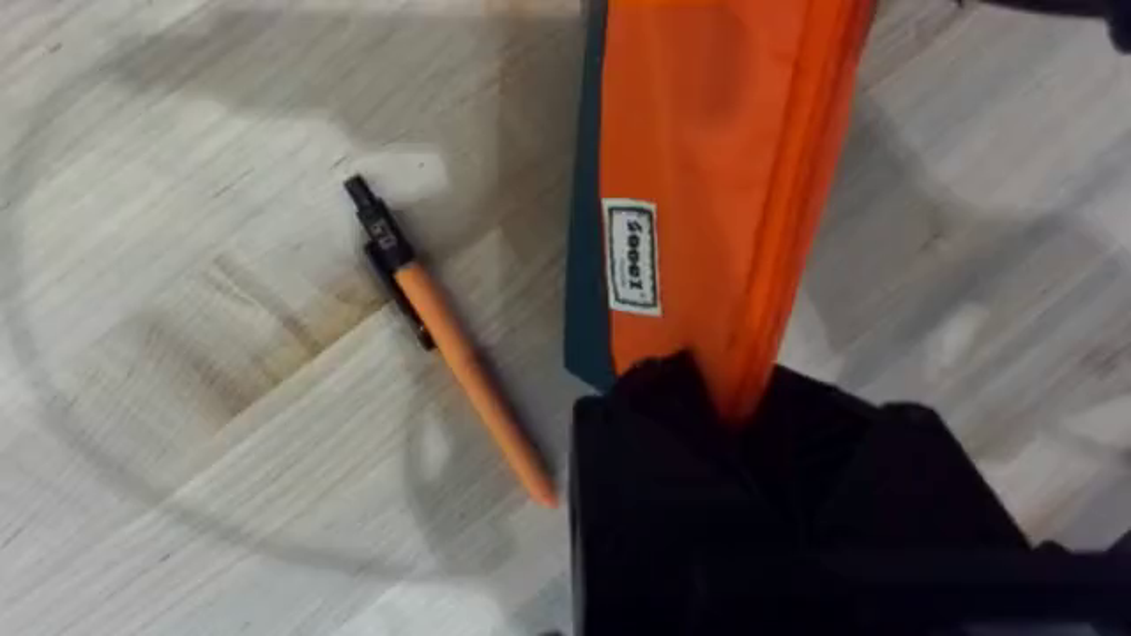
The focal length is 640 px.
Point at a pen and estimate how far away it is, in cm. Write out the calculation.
Location: (414, 290)
Opposite edges: (346, 183), (549, 506)
Size in the image = √((549 − 346)² + (506 − 183)²) = 381 px
Real size ≈ 14.5 cm
Depth = focal length × real size ÷ size in the image = 640 × 14.5 ÷ 381 = 24.4 cm
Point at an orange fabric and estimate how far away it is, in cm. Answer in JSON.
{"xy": [728, 69], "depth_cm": 16.7}
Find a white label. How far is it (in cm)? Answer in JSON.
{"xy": [630, 265], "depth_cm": 21.0}
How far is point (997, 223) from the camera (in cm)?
29.2
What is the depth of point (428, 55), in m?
0.21
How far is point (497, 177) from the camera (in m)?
0.23
